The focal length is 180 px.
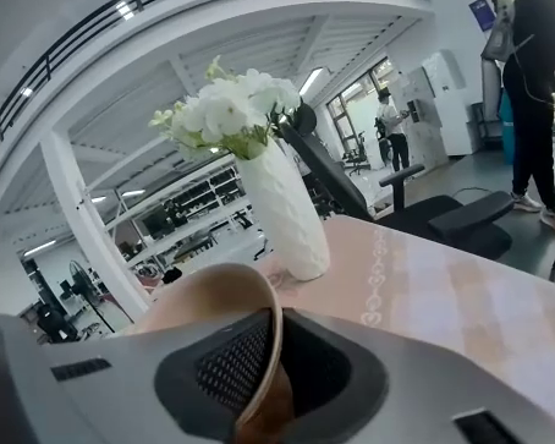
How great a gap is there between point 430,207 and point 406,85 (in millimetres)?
3236

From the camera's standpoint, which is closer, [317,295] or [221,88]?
[221,88]

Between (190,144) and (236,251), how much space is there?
64.80 inches

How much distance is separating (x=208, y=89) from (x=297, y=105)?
3.46 inches

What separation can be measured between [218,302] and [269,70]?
3.788m

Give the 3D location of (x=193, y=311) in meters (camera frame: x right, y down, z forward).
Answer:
(-0.061, 0.066, 0.122)

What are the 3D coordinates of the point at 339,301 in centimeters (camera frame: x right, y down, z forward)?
(6.8, 8.8, 18.9)

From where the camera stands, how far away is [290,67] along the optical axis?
9.378 ft

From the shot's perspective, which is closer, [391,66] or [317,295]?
[317,295]

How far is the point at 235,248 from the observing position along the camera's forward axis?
1772 millimetres

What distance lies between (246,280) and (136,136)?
3.947 meters

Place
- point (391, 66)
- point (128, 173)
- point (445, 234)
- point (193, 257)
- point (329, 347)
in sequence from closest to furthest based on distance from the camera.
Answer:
point (329, 347) → point (445, 234) → point (128, 173) → point (193, 257) → point (391, 66)

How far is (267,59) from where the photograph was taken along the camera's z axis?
236.7 centimetres

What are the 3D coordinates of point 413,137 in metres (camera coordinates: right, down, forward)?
(2.609, -1.606, 2.863)

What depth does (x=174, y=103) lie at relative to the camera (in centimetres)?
244.4

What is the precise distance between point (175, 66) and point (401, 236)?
247.4cm

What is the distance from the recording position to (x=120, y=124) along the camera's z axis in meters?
2.099

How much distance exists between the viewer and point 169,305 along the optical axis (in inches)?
4.68

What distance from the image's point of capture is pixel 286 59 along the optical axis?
2.556m

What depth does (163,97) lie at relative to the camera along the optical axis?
2.148 metres

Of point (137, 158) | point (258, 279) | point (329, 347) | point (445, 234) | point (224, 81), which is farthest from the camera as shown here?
point (137, 158)

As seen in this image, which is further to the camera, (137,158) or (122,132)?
(122,132)

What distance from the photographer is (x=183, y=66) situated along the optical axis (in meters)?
1.587
